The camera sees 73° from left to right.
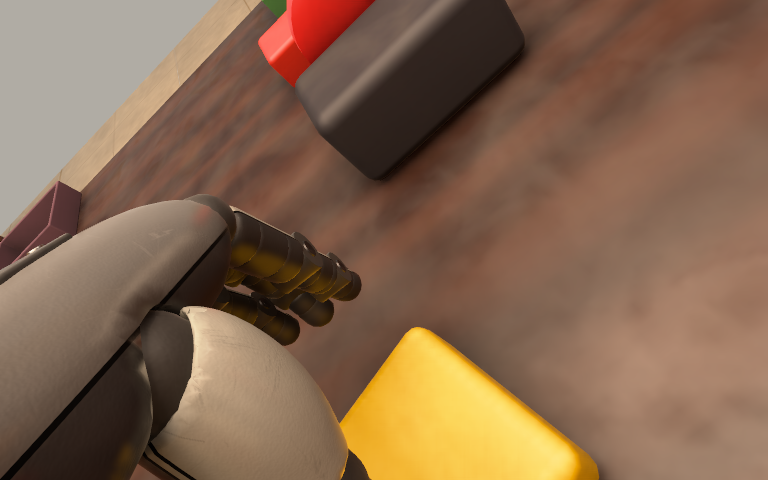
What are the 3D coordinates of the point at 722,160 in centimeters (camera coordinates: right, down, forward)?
(10.8, -2.5, 16.5)

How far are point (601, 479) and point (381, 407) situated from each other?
66mm

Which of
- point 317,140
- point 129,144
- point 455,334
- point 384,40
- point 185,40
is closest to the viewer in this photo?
point 455,334

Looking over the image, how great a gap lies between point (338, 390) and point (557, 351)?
0.300 feet

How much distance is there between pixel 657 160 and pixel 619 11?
0.272ft

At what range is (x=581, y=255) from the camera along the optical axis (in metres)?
0.178

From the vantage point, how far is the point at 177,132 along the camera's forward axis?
1.538 ft

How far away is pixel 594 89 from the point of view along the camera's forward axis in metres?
0.209

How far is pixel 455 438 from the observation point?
0.476 ft

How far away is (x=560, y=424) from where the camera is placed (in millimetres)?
156

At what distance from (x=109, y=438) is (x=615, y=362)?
14.0 cm

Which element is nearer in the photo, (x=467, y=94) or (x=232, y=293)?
(x=232, y=293)

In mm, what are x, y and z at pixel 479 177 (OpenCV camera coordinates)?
(41, -27, 223)

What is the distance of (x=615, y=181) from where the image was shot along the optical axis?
184 millimetres

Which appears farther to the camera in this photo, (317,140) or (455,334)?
(317,140)

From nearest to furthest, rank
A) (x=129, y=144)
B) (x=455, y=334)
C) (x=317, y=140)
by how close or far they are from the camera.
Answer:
1. (x=455, y=334)
2. (x=317, y=140)
3. (x=129, y=144)

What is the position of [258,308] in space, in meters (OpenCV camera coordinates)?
(-0.042, 0.023, 0.173)

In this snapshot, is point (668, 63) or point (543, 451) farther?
point (668, 63)

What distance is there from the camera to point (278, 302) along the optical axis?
0.178 metres

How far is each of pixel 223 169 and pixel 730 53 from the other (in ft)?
1.009

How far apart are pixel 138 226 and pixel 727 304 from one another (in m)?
0.150

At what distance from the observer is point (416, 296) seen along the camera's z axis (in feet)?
0.697

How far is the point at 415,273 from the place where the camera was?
219mm
